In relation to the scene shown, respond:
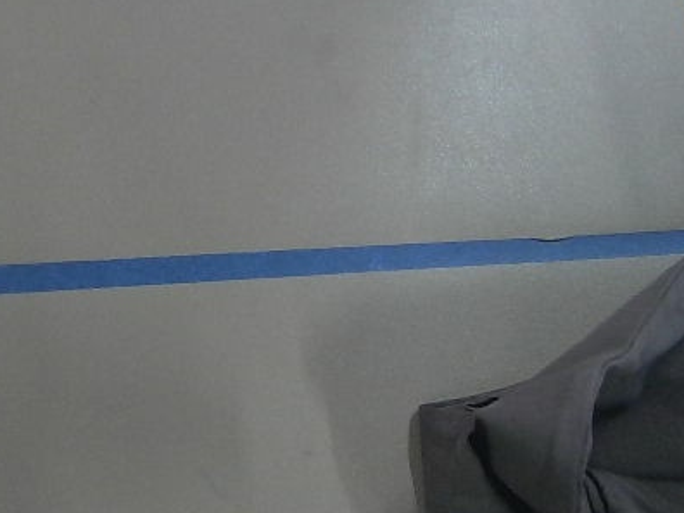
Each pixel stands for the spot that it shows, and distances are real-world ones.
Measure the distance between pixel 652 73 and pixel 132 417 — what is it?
25.4cm

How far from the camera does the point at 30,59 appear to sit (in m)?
0.30

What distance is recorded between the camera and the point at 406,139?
0.32m

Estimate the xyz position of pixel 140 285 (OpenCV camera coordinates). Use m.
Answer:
(-0.069, 0.010, 0.283)

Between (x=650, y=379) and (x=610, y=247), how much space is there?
0.178 feet

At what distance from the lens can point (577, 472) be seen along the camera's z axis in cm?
24.4

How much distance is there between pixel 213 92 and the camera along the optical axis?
0.31 m

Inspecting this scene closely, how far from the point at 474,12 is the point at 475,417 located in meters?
0.17

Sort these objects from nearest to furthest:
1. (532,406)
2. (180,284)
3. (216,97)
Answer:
(532,406) → (180,284) → (216,97)

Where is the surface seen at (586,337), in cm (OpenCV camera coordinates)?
(9.3, 3.1, 30.2)

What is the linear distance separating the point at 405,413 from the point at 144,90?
15.3cm

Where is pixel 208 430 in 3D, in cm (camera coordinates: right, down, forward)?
(-4.5, 5.8, 27.3)

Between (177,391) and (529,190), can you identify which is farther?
(529,190)

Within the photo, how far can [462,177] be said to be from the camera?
31.4cm

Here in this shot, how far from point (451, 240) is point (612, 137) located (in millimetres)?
87

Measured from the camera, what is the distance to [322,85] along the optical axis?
0.32 m

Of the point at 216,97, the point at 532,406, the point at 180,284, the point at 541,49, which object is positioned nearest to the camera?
the point at 532,406

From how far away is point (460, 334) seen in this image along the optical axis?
0.30m

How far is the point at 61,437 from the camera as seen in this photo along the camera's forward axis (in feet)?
0.87

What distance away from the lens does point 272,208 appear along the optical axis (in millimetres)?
299

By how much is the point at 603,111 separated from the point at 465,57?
6.3cm

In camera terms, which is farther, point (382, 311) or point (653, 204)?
point (653, 204)

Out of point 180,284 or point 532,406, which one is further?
point 180,284
